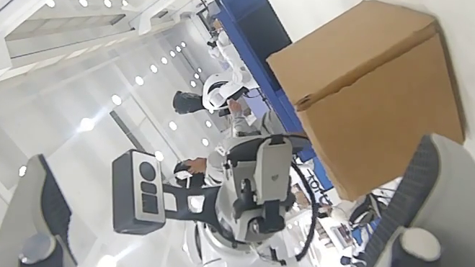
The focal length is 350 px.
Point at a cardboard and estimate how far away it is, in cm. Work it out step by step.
Location: (367, 83)
Edges: (305, 129), (447, 54)
Apparent span = √((447 - 305)² + (129 - 54)²) = 161 px
Actual span ≈ 8.1 cm
Distance = focal length · actual span / apparent span = 350 · 8.1 / 161 = 17.6 cm
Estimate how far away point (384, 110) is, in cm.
18.4
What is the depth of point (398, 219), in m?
0.09
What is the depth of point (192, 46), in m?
6.96
